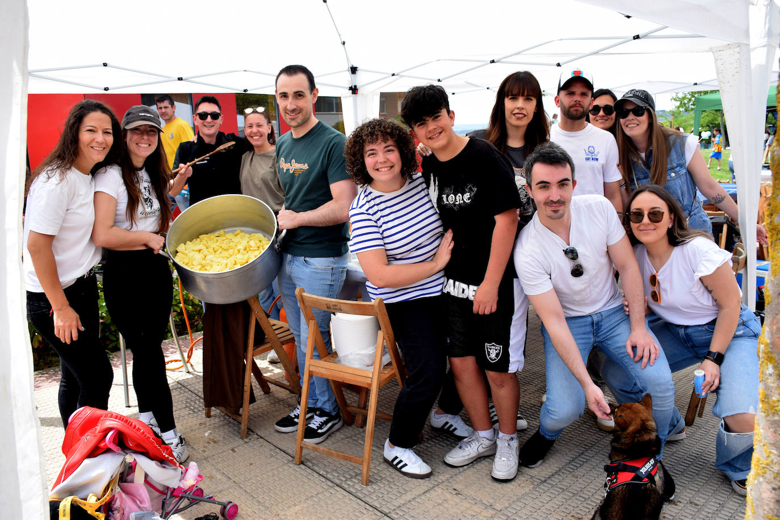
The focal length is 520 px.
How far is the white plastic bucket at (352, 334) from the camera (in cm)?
277.9
